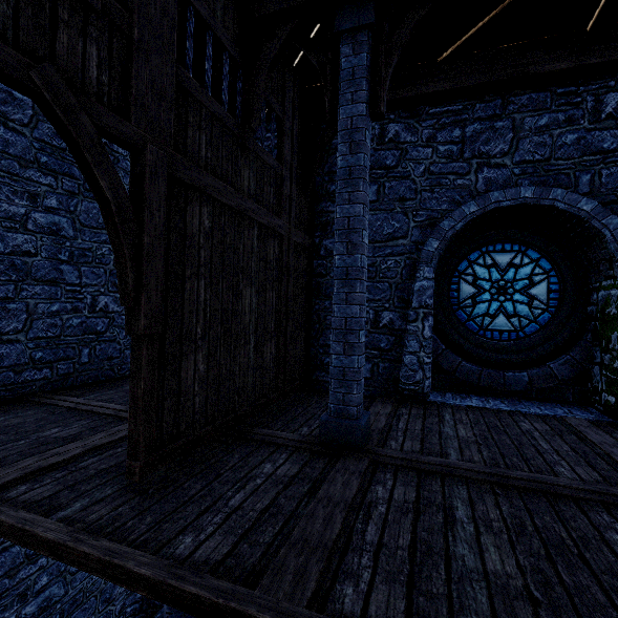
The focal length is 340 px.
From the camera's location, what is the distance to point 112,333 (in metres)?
7.51

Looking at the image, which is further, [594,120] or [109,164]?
[594,120]

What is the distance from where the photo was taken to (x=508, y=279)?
6.91 metres

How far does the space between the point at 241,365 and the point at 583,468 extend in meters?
4.20

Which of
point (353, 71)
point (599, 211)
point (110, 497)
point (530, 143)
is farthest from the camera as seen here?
point (530, 143)

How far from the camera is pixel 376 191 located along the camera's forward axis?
6.75 metres

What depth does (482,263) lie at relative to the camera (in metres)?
7.08

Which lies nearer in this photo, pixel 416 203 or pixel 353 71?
pixel 353 71

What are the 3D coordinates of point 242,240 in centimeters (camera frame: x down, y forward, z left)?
(-92, 453, 89)

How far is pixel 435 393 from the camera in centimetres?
688

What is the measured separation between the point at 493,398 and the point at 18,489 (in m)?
7.26

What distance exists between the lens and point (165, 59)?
313cm

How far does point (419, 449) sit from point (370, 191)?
193 inches

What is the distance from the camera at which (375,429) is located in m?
4.68

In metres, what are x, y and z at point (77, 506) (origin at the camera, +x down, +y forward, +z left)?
(1.63, 2.81, 1.92)

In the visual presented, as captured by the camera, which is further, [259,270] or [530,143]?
[530,143]

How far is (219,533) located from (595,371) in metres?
6.81

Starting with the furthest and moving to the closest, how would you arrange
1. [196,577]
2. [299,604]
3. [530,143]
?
[530,143], [196,577], [299,604]

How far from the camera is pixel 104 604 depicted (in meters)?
7.53

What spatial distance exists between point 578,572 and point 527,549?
29 centimetres

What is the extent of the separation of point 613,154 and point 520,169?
51.7 inches

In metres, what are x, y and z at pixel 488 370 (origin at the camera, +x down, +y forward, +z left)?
(1.25, 6.77, -3.65)

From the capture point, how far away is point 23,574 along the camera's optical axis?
601 cm
